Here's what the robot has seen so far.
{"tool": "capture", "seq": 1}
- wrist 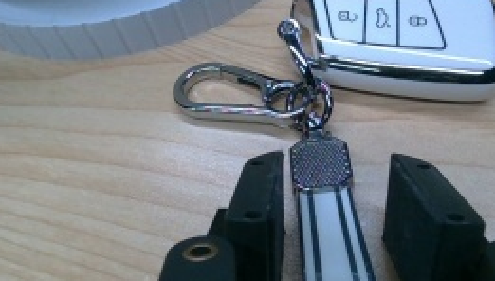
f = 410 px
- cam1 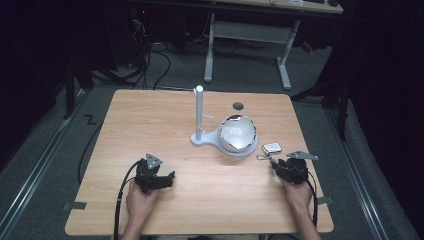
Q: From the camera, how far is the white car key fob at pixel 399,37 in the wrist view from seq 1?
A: 12.3 cm
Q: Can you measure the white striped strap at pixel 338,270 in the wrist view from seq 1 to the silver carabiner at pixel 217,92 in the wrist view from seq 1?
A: 8.3 cm
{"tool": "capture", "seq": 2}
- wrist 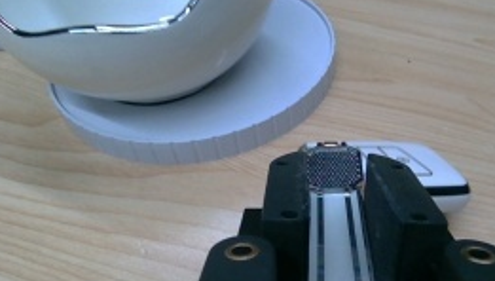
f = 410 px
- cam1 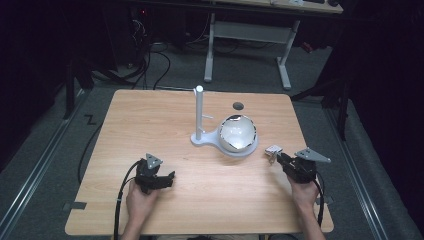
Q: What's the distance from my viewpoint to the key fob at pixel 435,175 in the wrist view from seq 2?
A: 16.3 cm
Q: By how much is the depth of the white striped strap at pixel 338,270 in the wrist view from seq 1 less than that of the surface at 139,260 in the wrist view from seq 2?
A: 10.0 cm
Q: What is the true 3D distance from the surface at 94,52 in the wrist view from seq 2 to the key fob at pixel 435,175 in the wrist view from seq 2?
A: 14.5 cm
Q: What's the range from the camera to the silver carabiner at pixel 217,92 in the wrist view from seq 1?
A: 14.2 cm
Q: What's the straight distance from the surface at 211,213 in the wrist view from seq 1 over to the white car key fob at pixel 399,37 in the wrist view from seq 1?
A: 7.7 cm
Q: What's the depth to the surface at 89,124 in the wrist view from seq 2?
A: 21.9 cm
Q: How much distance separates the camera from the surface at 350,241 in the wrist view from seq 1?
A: 7.9 cm
